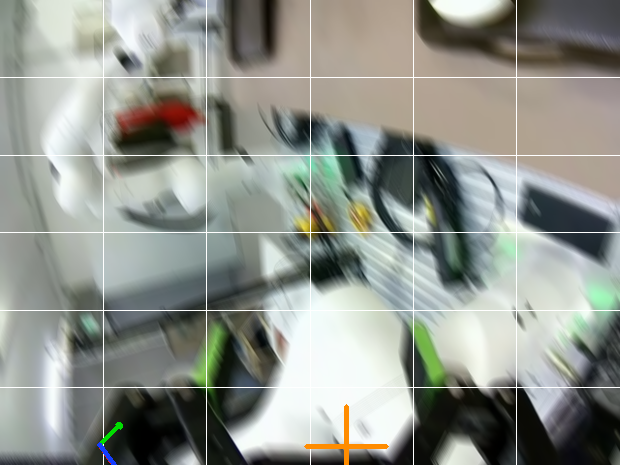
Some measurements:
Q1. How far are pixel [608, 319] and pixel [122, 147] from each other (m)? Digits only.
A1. 4.17

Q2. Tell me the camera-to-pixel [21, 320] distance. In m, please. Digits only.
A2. 2.57

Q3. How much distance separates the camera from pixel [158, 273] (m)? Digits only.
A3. 4.29

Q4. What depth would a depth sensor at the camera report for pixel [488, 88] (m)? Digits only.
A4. 0.34

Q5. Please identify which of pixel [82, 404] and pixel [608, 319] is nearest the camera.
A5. pixel [608, 319]

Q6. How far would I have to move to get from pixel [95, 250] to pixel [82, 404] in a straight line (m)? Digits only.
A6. 1.90

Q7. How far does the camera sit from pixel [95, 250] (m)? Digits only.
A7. 3.79

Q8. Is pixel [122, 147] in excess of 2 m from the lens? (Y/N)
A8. Y

